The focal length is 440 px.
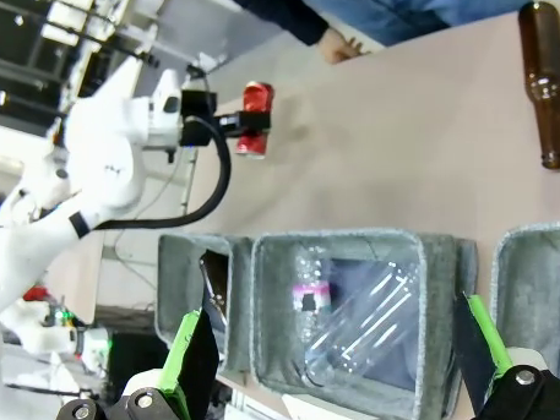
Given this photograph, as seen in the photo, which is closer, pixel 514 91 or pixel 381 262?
pixel 514 91

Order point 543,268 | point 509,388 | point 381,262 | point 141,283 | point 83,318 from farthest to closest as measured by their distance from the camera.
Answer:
point 141,283 > point 83,318 > point 381,262 > point 543,268 > point 509,388

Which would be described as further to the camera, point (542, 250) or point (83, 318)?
point (83, 318)

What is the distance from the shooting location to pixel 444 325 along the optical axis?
42.6 centimetres

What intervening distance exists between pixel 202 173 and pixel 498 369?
1.009 metres

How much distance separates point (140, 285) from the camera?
9.090 ft

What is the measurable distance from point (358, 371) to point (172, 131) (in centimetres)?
44.2

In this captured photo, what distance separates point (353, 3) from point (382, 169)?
0.295 m

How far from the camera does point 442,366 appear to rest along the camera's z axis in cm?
43.0

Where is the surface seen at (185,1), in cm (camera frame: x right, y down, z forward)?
(-93.6, -199.0, 392.2)

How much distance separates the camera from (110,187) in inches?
24.50

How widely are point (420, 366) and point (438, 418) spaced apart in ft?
0.315

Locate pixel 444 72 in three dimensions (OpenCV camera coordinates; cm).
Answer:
(22.0, -18.7, 55.7)

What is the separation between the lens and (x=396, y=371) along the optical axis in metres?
0.522

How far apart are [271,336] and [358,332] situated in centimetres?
12.9

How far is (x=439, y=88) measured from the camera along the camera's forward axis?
558 millimetres

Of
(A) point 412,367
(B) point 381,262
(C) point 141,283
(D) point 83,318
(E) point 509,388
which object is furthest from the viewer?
(C) point 141,283

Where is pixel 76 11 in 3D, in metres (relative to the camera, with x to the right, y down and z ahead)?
(-2.012, -1.911, 3.751)

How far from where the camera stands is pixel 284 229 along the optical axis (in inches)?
30.18

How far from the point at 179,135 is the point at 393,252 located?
0.371 meters

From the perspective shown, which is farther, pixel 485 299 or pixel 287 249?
pixel 287 249

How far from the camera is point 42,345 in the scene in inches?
60.27

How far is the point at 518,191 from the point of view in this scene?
17.49 inches
